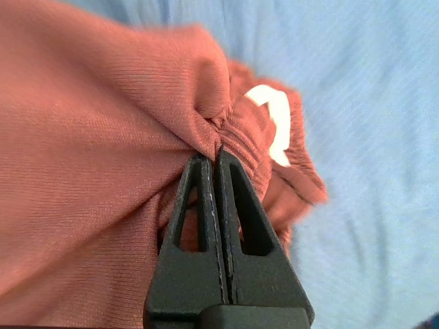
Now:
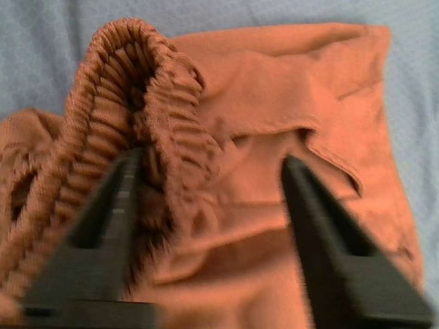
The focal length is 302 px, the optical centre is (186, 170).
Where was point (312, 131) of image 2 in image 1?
out of view
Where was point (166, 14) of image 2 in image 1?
out of view
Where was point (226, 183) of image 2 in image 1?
out of view
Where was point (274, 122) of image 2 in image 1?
out of view
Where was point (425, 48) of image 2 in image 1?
out of view
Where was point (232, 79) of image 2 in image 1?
out of view
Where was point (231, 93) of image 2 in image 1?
out of view
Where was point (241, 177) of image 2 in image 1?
out of view
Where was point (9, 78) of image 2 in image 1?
out of view
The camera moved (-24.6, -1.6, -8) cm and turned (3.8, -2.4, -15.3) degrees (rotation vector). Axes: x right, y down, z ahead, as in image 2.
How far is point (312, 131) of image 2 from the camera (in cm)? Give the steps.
Match in image 1: out of view, so can't triangulate
Estimated depth ≈ 20.5 cm
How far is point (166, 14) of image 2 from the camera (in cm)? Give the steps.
Match in image 1: out of view, so can't triangulate
Estimated depth ≈ 20.2 cm
